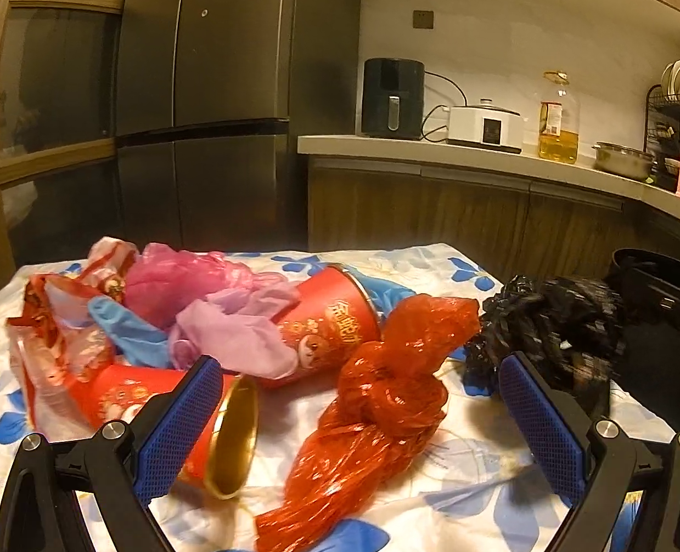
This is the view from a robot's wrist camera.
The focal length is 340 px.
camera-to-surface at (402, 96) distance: 103 cm
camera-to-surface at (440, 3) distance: 102 cm
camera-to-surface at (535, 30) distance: 93 cm
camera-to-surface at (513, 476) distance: 15 cm
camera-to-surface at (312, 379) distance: 23 cm
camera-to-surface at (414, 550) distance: 12 cm
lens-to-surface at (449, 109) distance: 102 cm
